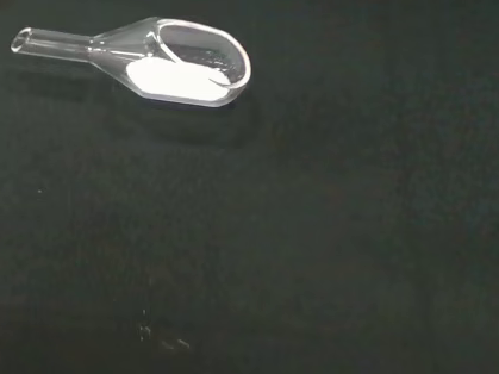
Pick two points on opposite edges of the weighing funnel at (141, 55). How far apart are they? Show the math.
Actual size ≈ 10.8 cm
Endpoints: (14, 38), (250, 71)
Size in pixels = √((250 - 14)² + (71 - 38)²) = 238 px
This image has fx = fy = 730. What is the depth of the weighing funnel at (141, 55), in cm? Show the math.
Distance = focal length × actual size / size in pixels = 730 × 10.8 / 238 = 33.1 cm
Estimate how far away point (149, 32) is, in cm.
31.5
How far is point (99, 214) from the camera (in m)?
0.297
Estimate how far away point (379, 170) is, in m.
0.325
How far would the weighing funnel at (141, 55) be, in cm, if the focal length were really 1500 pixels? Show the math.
Distance = focal length × actual size / size in pixels = 1500 × 10.8 / 238 = 68.1 cm
